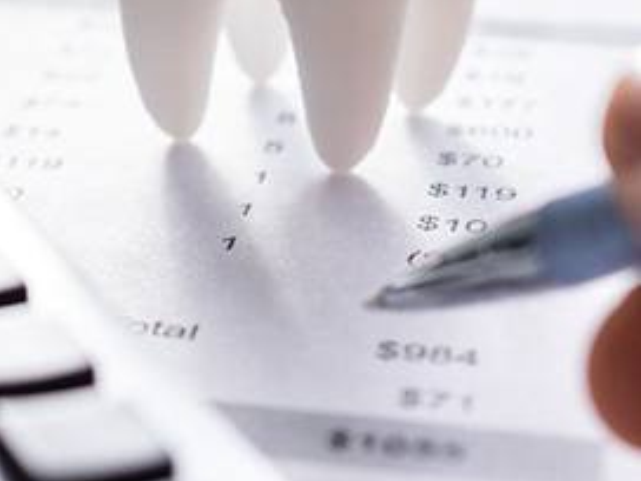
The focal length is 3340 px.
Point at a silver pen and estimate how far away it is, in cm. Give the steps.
Location: (526, 255)
Edge pixels: (368, 302), (639, 229)
Apparent span = √((639 − 368)² + (302 − 229)²) = 281 px
True span ≈ 2.5 cm
Distance from the camera = focal length × true span / apparent span = 3340 × 2.5 / 281 = 29.7 cm
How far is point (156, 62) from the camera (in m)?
0.36
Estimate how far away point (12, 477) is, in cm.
28.1
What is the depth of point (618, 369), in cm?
29.6
